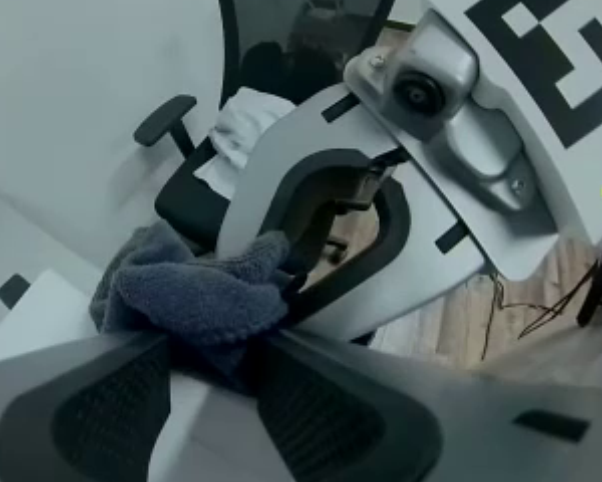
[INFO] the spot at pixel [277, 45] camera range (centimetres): 80.9
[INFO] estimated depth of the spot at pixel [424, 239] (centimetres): 11.7
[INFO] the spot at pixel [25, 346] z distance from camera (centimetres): 10.2
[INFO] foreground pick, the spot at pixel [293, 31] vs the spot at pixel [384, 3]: spot at pixel [384, 3]
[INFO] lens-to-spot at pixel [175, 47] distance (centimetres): 83.5
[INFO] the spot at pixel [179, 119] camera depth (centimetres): 78.2
